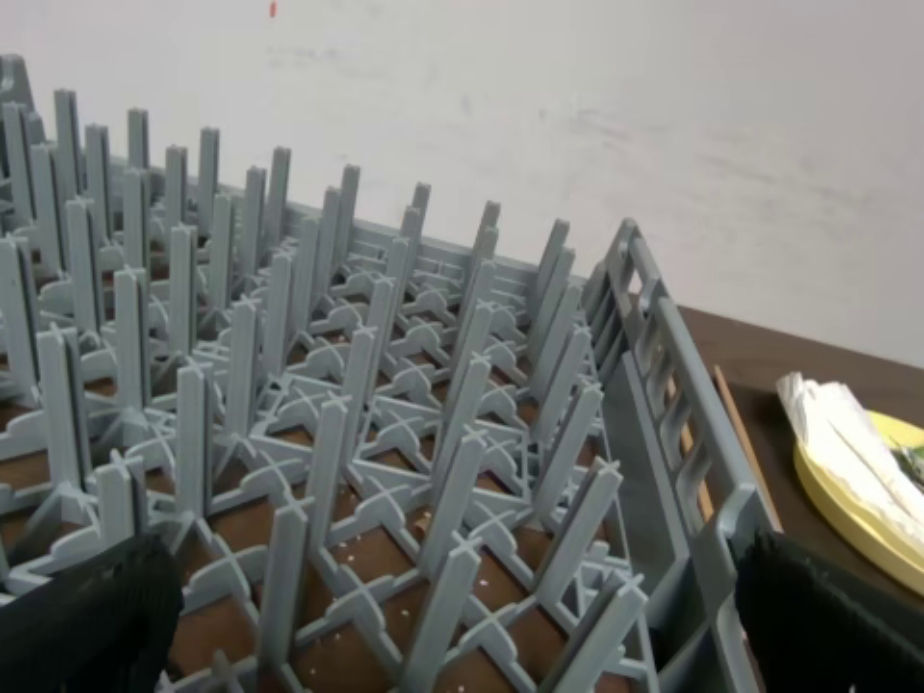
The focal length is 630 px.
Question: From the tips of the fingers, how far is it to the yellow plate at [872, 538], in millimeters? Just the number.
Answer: 365

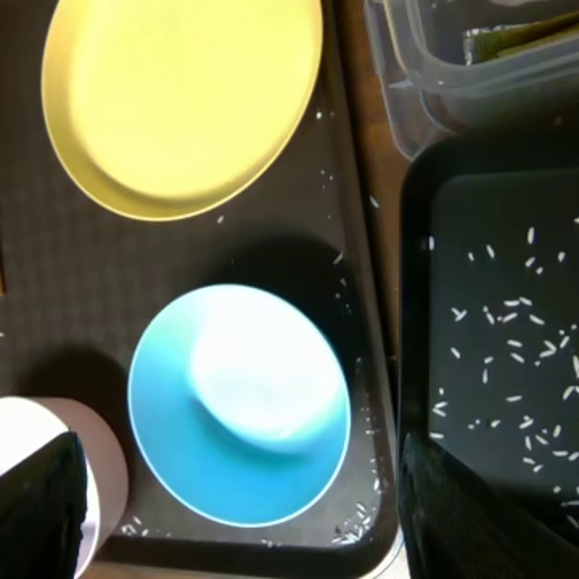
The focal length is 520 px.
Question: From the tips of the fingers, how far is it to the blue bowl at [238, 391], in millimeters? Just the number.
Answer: 206

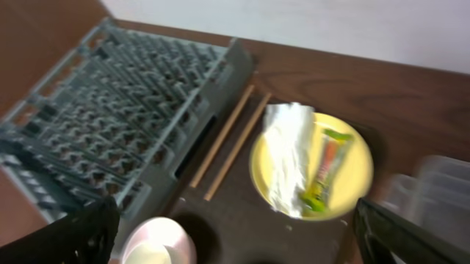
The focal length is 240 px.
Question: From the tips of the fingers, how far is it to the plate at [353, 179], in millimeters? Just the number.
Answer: 321

